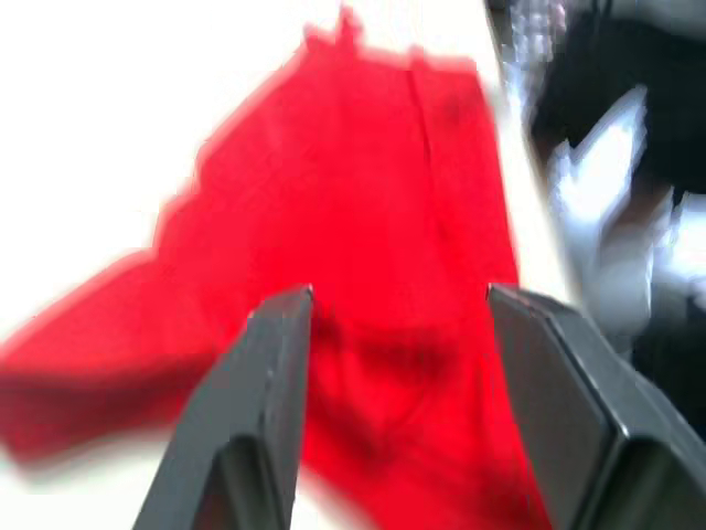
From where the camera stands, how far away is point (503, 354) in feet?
0.316

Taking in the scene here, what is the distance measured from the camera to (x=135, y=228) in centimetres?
20.8

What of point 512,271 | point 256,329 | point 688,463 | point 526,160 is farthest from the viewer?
point 526,160

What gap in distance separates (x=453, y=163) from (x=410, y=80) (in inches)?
5.05

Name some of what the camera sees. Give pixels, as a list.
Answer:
- t-shirt (364, 222)

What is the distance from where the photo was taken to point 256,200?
226mm

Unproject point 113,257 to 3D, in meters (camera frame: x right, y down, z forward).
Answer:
(-0.105, -0.003, 0.190)

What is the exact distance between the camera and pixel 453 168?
0.278 metres

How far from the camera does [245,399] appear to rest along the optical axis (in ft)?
0.198

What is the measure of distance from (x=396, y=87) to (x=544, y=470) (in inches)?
13.16

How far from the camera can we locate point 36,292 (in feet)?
0.562

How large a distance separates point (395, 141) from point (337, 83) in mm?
85

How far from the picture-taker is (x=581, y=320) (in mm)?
72

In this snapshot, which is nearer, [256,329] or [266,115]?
[256,329]

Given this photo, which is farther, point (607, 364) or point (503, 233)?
point (503, 233)

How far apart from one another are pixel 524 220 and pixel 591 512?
0.216 m

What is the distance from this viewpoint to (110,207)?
0.716ft

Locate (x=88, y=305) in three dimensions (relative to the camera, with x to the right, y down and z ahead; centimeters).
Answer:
(-10.3, 1.6, 16.8)
